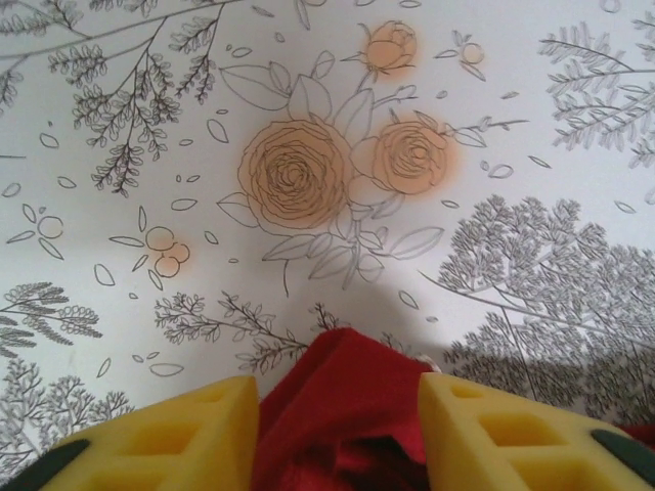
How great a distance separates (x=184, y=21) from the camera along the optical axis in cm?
13.7

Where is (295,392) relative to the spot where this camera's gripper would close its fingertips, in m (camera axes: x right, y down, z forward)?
(-0.014, 0.016, 0.043)

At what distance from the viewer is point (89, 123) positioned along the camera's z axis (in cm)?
13.5

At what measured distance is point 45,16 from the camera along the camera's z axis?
0.440 ft

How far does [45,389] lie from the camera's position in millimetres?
135

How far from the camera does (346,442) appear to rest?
12.9 cm

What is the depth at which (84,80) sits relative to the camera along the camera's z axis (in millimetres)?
135

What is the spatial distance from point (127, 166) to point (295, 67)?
2.66 inches

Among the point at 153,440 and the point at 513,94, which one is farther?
the point at 513,94

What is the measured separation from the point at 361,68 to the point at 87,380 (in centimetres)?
14.5

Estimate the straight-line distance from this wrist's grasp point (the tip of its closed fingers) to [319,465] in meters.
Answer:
0.048

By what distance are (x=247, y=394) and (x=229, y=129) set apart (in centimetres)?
9.2

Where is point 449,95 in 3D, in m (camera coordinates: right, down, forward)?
(0.043, -0.054, 0.143)

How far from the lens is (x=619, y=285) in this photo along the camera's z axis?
14.7 cm

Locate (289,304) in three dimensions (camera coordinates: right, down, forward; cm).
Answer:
(-1.5, 2.0, 14.0)

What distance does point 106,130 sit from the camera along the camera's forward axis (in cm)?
13.6

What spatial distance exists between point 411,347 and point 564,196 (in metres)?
0.079

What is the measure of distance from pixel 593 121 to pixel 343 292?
0.367 ft

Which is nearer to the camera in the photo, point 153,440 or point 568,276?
point 153,440

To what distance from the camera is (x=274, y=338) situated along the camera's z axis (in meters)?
0.140

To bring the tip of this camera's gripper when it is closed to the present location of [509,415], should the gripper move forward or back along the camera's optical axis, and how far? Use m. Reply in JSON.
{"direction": "back", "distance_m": 0.023}

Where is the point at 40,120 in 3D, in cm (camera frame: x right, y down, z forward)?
(-9.9, -4.3, 13.4)

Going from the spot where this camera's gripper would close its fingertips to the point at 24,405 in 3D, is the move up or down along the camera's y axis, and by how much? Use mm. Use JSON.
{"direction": "down", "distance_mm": 20}

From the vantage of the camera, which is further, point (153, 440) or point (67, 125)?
point (67, 125)
